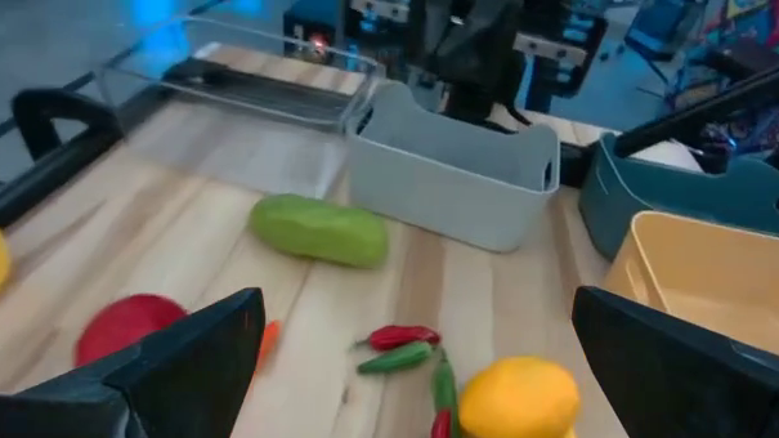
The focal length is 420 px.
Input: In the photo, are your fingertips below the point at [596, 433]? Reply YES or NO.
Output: NO
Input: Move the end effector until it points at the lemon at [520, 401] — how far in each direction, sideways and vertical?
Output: 0.071 m right and 0.119 m down
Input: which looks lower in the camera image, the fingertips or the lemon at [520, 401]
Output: the lemon at [520, 401]
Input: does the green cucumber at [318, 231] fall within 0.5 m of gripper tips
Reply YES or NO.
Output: YES
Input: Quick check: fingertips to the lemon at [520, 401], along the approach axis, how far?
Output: 0.100 m
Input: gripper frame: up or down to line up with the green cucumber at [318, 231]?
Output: down
